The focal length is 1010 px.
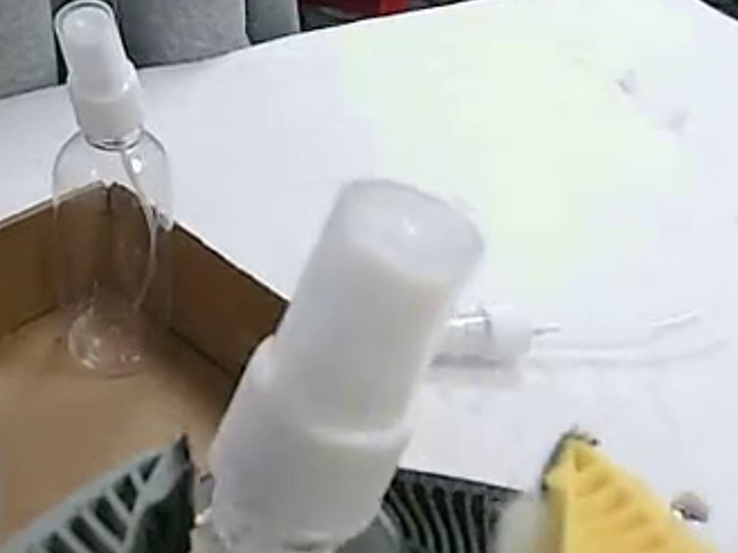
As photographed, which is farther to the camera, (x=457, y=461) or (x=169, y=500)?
(x=457, y=461)

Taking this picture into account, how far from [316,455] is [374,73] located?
0.500 metres

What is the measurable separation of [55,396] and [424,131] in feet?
0.891

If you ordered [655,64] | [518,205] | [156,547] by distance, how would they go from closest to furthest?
[156,547] → [518,205] → [655,64]

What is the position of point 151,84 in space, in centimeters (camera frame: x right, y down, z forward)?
(-12.2, -10.9, 56.3)

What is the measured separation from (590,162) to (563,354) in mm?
158

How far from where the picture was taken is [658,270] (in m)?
0.497

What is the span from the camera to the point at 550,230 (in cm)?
51.0

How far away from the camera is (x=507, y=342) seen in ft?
1.417

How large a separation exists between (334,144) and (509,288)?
0.435 ft

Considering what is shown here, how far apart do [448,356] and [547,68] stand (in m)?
0.278

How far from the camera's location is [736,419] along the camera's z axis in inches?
16.80

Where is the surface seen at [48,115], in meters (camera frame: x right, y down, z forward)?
(-0.169, -0.085, 0.523)

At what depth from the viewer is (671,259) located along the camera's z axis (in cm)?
50.4

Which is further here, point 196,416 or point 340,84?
point 340,84

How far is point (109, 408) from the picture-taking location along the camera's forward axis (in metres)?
0.377

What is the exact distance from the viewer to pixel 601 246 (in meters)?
0.506

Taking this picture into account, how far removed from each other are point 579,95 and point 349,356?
528 mm

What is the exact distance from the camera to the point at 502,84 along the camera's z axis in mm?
619

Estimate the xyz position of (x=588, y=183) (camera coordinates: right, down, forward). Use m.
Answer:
(0.115, -0.049, 0.547)

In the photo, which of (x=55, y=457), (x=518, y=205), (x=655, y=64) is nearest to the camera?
(x=55, y=457)

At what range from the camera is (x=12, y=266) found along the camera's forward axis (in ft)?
1.244
